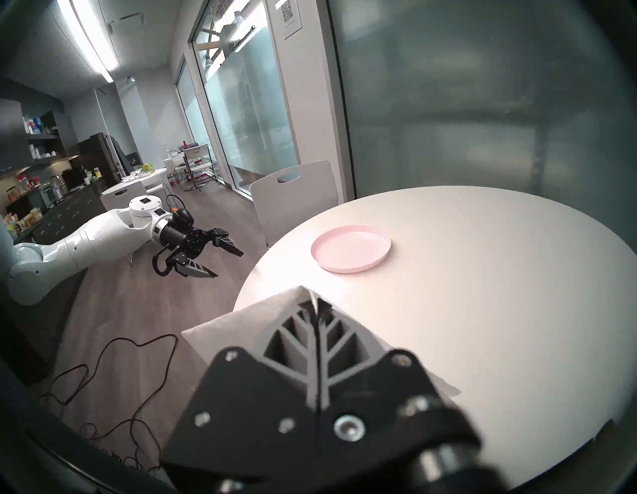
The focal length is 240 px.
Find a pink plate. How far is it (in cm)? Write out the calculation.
Location: (352, 247)
Opposite edges: (310, 249), (389, 249)
Size in pixels = 389 − 310 = 79 px
Real size ≈ 18.3 cm
Distance from the camera = focal length × real size ÷ size in pixels = 240 × 18.3 ÷ 79 = 55.6 cm
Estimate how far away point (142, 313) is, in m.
1.757
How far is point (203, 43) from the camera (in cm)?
275.7
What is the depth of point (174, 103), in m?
5.129
